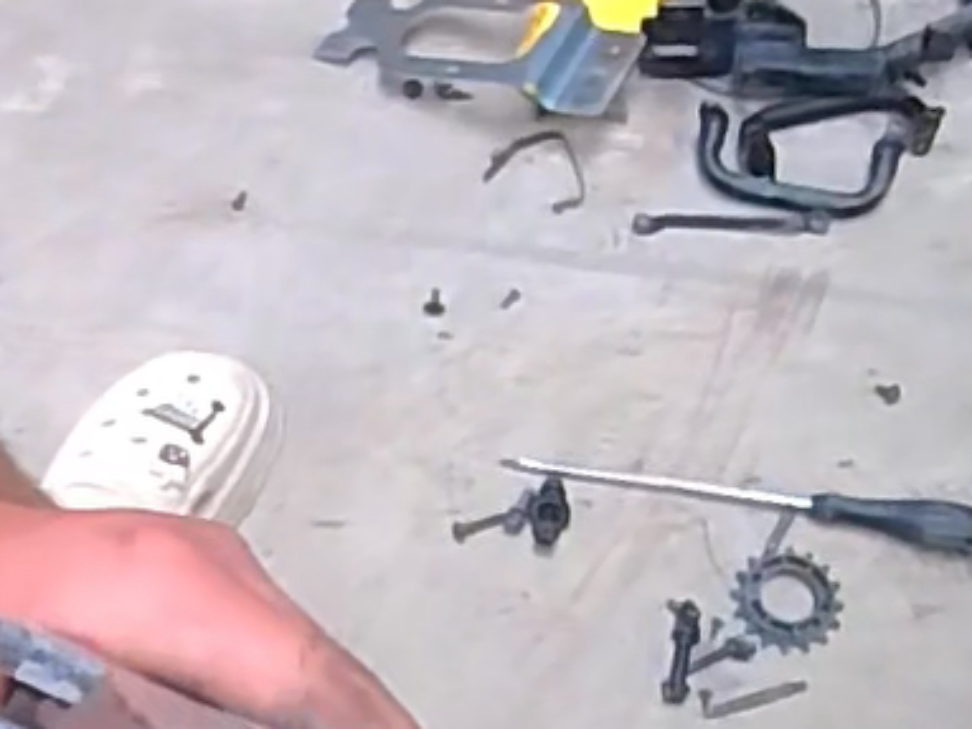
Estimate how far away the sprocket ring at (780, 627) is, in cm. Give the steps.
Endpoints: (733, 603), (841, 603)
True size ≈ 6.6 cm
Size in pixels = 841 - 733 = 108 px
Focal length ≈ 1440 px
Depth = focal length * true size / size in pixels = 1440 * 6.6 / 108 = 88.0 cm
